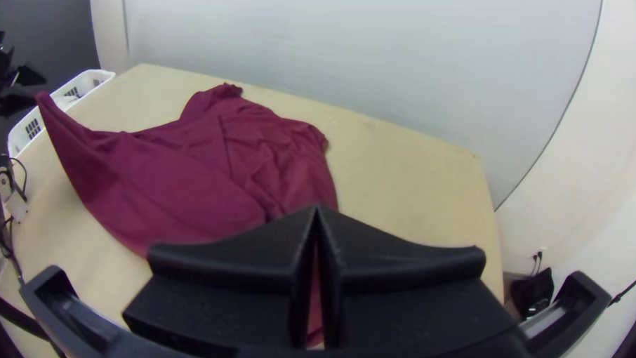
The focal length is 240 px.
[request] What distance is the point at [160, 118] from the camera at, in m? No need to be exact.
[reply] It's roughly 0.47m from the lens.
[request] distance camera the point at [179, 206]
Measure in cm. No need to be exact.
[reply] Its depth is about 33cm.
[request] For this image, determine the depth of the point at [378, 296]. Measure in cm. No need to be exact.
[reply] Close to 4cm.
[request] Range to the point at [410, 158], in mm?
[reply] Its depth is about 482mm.
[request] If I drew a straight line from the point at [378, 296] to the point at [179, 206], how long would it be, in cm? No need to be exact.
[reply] approx 37cm
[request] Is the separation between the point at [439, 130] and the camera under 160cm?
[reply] yes
